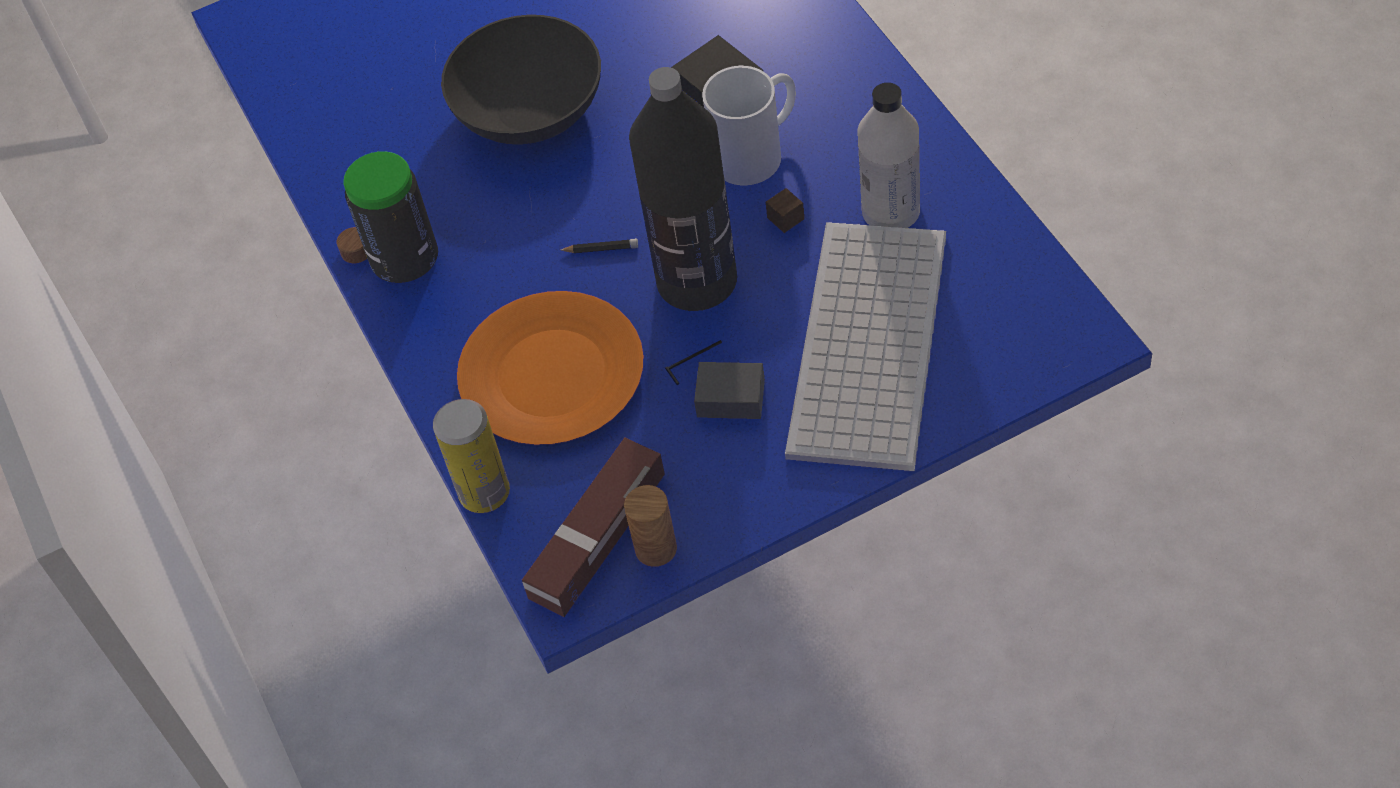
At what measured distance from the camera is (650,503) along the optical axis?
196.7cm

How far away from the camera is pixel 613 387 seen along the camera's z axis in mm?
2141

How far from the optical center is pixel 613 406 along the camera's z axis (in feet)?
6.962

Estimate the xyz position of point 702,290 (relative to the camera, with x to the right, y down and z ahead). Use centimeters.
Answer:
(0.3, -10.9, 217.3)

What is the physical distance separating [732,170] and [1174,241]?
46.34 inches

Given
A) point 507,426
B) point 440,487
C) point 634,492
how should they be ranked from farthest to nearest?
point 440,487, point 507,426, point 634,492

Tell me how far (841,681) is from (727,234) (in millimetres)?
916

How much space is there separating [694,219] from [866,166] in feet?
0.687

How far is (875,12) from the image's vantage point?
3.566 m

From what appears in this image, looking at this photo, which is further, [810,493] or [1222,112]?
[1222,112]

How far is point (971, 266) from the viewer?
219.8 centimetres

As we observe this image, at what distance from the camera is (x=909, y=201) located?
220.3 cm

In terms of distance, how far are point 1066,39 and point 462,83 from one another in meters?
1.439

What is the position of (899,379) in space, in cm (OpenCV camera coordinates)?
(20.4, -1.5, 210.7)

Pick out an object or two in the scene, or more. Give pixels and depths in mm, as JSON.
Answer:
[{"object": "can", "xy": [471, 455], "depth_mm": 1991}, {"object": "keyboard", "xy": [867, 347], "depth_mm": 2134}]

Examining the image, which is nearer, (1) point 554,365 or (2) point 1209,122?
(1) point 554,365

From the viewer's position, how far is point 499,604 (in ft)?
9.733

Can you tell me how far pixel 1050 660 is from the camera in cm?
283.0
